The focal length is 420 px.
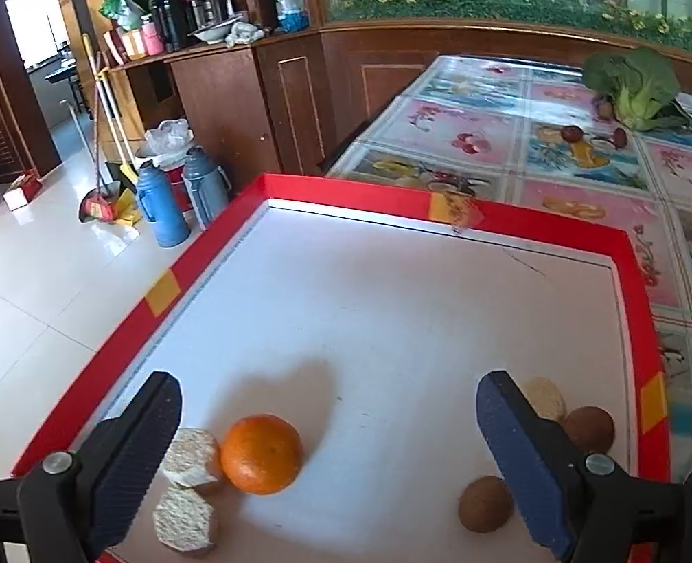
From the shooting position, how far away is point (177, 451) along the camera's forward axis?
14.8 centimetres

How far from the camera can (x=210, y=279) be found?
10.19 inches

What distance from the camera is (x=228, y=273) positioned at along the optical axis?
0.261 metres

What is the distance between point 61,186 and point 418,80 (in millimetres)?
2942

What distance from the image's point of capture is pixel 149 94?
1.754 metres

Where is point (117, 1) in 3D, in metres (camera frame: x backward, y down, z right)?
(-1.312, -1.193, -0.968)

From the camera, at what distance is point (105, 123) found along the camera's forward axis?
5.956 ft

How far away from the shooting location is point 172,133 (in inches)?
67.44

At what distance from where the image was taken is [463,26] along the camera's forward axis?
110.2cm

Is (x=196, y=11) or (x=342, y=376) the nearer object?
(x=342, y=376)

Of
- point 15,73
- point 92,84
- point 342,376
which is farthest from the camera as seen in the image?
point 15,73

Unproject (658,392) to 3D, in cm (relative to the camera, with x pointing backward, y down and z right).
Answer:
(-14.8, 5.1, 14.1)

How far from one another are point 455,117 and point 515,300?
29.3 centimetres

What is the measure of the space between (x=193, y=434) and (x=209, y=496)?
2.9 centimetres

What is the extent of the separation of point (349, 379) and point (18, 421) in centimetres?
145.2

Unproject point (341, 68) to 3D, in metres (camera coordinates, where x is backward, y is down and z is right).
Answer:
(-1.375, -0.758, -0.010)

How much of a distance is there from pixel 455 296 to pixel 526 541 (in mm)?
139

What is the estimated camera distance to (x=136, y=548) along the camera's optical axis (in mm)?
137

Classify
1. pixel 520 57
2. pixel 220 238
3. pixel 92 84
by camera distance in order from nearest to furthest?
pixel 220 238 → pixel 520 57 → pixel 92 84

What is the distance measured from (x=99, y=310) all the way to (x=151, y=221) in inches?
16.82

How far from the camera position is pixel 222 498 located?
6.05 inches

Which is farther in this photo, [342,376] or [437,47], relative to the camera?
[437,47]

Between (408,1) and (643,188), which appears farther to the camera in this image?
(408,1)
